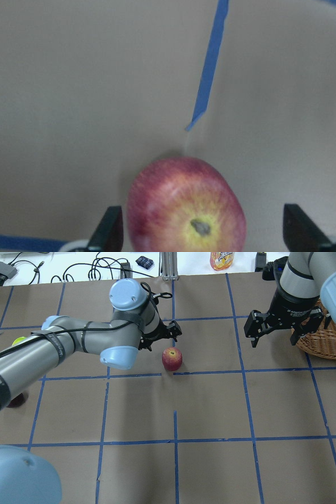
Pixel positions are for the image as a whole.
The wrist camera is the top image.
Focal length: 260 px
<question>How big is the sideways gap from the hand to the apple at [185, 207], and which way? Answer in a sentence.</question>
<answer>For the fingers to line up with the apple at [185, 207], the hand should shift 1.0 cm to the left.</answer>
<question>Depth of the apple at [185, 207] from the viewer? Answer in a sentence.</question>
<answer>Seen from the camera, the apple at [185, 207] lies at a depth of 14.4 cm.</answer>
